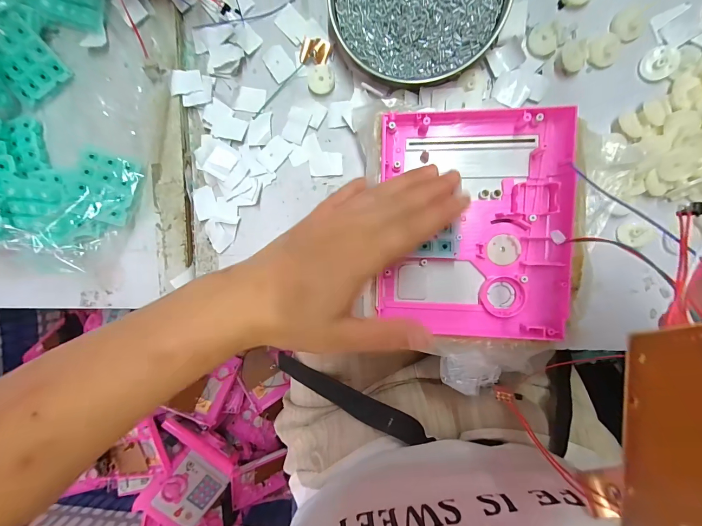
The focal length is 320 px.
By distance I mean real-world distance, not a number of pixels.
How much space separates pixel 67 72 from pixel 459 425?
0.481 metres

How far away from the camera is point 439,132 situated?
24.0 centimetres

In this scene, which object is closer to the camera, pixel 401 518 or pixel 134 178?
pixel 401 518

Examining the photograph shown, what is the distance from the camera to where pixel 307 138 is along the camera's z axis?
0.915ft

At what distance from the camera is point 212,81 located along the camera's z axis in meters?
0.281

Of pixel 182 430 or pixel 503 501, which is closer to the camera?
pixel 503 501

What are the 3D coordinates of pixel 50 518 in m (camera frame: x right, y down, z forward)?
(-0.705, 0.600, 0.743)

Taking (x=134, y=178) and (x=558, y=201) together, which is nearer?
(x=558, y=201)

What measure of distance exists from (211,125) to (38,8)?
0.178 metres

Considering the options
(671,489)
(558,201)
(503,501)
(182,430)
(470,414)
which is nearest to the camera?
(671,489)

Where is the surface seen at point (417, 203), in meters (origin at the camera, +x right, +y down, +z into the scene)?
(0.044, -0.039, 0.208)

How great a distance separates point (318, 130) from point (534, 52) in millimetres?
185

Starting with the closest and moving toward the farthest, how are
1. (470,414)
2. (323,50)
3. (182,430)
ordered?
(323,50), (470,414), (182,430)

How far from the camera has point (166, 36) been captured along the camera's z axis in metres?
0.277

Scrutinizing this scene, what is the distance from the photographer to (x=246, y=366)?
0.674 metres

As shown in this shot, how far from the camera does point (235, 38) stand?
27.5cm

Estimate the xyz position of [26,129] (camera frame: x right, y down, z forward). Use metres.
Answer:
(-0.295, -0.121, 0.287)

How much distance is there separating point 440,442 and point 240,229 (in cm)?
24.9

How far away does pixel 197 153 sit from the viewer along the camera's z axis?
11.29 inches

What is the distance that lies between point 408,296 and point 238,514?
79.5 centimetres

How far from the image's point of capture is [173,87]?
0.913 ft

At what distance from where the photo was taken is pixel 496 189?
0.237 metres

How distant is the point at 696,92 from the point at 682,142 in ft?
0.132
